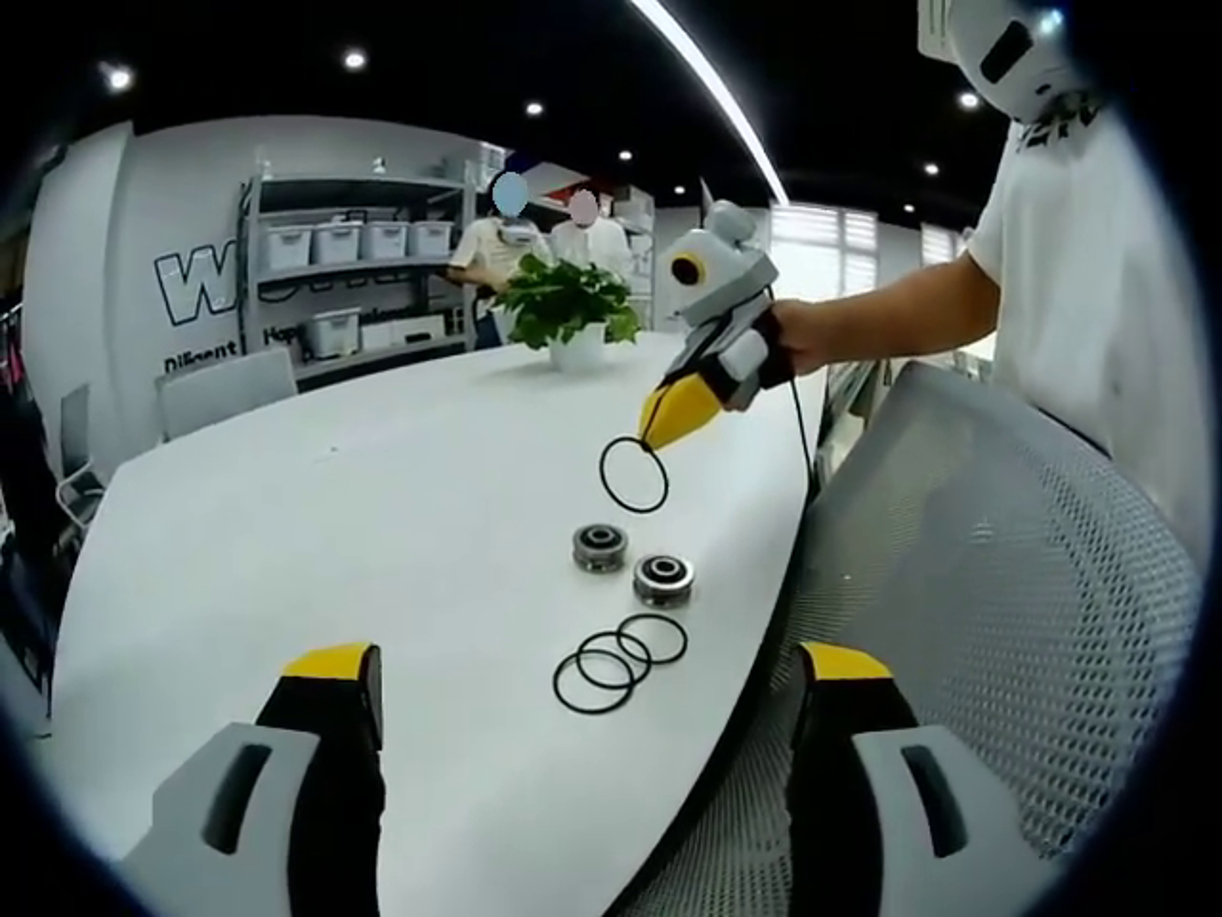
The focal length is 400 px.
With view-space z negative in front of the camera, would the potted plant or the wheels have a z of greater magnitude? Answer the wheels or the potted plant. Answer: the potted plant
Suppose a depth sensor read the wheels as exactly as far away as the potted plant, and the reading for the potted plant was accurate. Was the reading for the wheels too low or too high? Answer: too high
